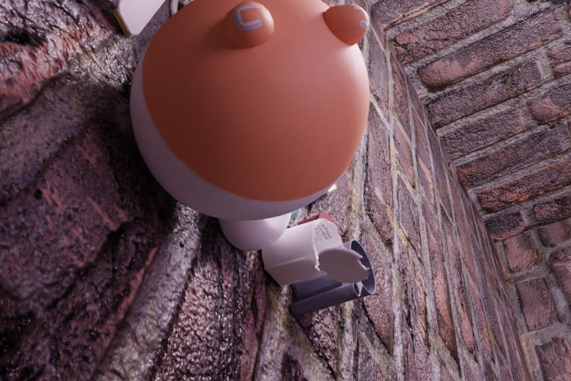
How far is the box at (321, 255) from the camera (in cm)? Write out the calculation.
Opposite edges: (261, 256), (362, 256)
Real span ≈ 13.7 cm
Span in pixels = 362 - 261 = 101 px
Focal length ≈ 620 px
Distance = focal length * real span / span in pixels = 620 * 13.7 / 101 = 84.1 cm
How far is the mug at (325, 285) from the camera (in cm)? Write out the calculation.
Opposite edges: (289, 305), (375, 279)
Real span ≈ 13.2 cm
Span in pixels = sqrt((375 - 289)^2 + (305 - 279)^2) = 90 px
Distance = focal length * real span / span in pixels = 620 * 13.2 / 90 = 90.9 cm
